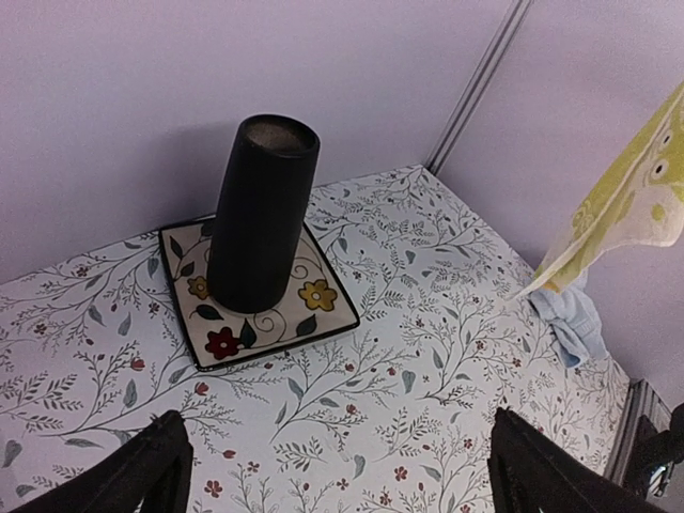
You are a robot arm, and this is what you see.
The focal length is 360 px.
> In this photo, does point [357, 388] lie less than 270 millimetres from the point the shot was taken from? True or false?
false
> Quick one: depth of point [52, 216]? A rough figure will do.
roughly 324 millimetres
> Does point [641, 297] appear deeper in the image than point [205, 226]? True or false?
true
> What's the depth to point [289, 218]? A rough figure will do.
roughly 328 millimetres
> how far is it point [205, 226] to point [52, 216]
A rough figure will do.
roughly 206 millimetres
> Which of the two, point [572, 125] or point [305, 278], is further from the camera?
point [572, 125]
